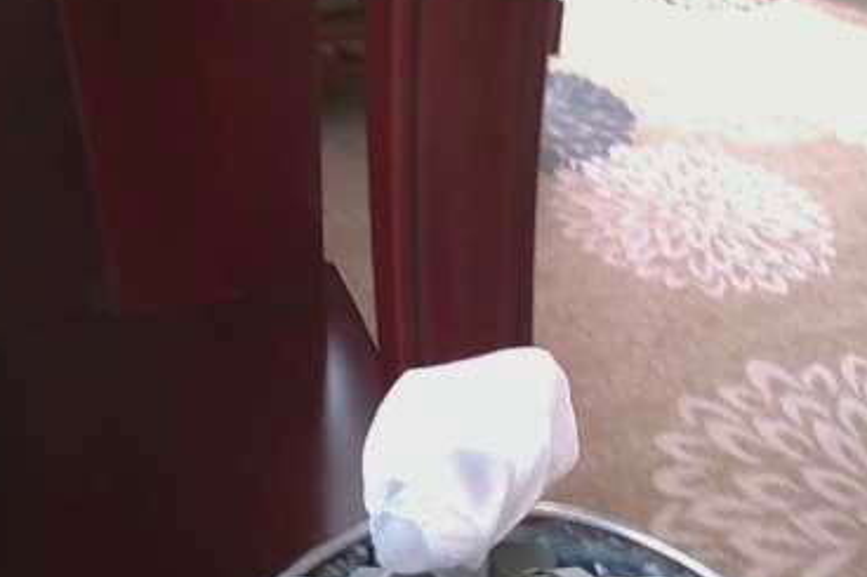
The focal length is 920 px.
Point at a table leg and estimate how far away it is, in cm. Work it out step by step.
Position in the image: (455, 60)
Endpoints: (366, 75), (545, 80)
Apparent size = sqrt((545 - 366)^2 + (80 - 75)^2) = 179 px
Real size ≈ 7.0 cm
Depth = focal length * real size / apparent size = 920 * 7.0 / 179 = 36.0 cm
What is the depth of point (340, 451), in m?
0.647
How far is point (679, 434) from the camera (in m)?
0.771
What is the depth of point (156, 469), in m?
0.625
